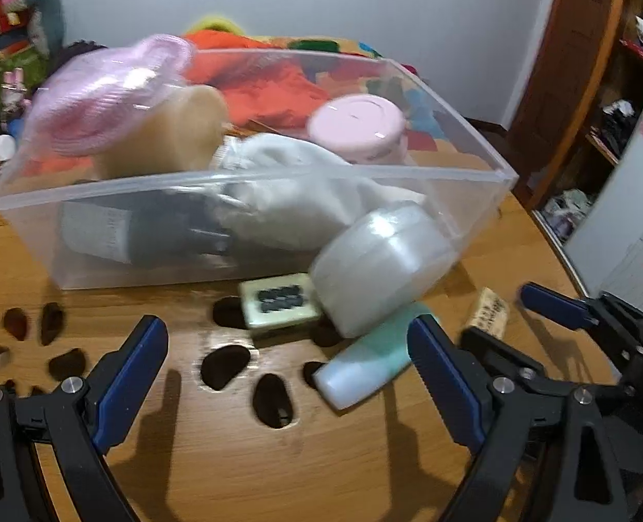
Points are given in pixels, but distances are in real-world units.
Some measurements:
### What distance separates pixel (220, 362) from pixel (391, 119)?
About 16.4cm, straight-line.

### Distance of pixel (402, 173) from the lens?
That's 12.7cm.

### How far away does pixel (414, 65) sit from the point where this was shot?
I'd say 167.0cm.

### Estimate depth: pixel (368, 156).
Pixel (368, 156) sits about 17.3cm away.

### Please tell me the depth of pixel (391, 119) as seen from the camera.
17.5cm from the camera.

### Determine whether pixel (380, 219) is positioned at a distance of less than 30cm from the camera. Yes or no?
Yes.

### So how far away from us is pixel (343, 21) in this picture?
Pixel (343, 21) sits about 137.6cm away.

